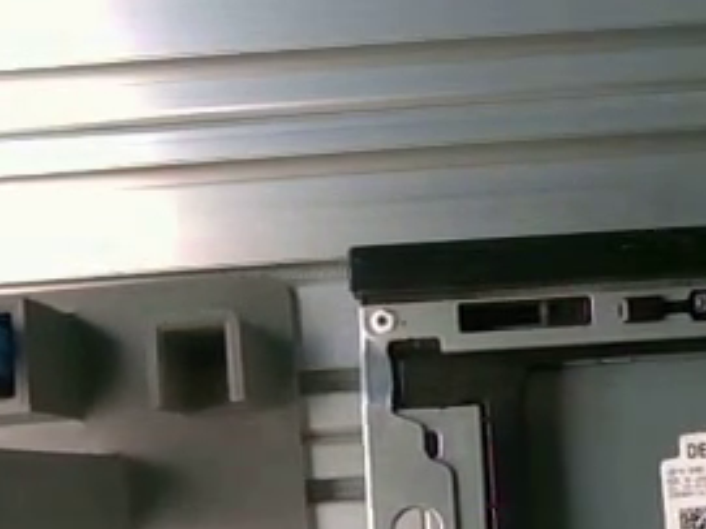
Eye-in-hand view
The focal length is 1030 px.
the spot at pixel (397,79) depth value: 397 mm
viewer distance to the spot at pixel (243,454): 373 mm
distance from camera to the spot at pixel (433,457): 199 mm
